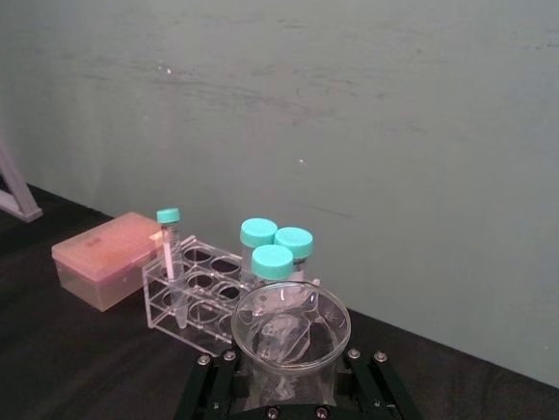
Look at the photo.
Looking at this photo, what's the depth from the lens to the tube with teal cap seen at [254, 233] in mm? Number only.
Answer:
338
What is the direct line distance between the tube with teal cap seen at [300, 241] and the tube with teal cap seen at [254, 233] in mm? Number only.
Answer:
41
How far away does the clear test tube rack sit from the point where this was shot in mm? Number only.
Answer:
364
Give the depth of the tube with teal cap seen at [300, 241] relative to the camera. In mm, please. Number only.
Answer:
325
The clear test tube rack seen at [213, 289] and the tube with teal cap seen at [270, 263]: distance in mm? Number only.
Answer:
94
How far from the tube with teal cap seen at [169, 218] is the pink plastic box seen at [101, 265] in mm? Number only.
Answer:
103
